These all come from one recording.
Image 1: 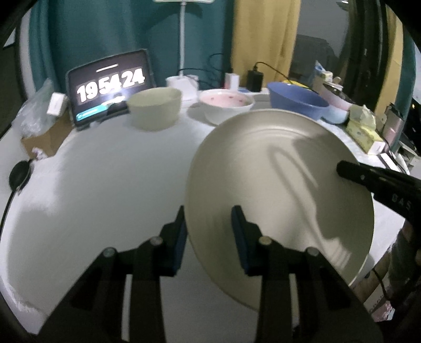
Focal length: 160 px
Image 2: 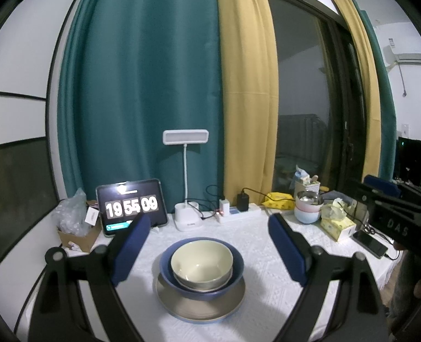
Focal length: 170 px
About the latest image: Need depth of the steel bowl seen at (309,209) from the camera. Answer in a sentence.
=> The camera is 522 mm from the steel bowl seen at (309,209).
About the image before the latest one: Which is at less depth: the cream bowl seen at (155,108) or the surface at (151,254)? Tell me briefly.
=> The surface at (151,254), it seems.
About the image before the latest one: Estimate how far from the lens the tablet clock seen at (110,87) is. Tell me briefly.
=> Close to 334 mm.
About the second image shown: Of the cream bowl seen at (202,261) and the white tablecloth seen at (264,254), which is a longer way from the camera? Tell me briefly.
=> the white tablecloth
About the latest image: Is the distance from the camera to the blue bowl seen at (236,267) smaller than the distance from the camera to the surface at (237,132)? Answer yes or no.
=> Yes
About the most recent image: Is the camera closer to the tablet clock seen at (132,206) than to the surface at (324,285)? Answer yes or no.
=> No
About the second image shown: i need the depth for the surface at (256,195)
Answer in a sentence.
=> The depth is 732 mm.
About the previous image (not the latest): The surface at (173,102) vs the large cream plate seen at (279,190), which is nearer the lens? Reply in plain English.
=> The large cream plate seen at (279,190), by the look of it.
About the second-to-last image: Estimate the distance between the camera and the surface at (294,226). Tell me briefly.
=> About 125 mm.
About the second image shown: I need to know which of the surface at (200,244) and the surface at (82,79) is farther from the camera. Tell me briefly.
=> Looks like the surface at (82,79).
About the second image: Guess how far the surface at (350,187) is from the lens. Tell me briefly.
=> Estimated at 966 mm.
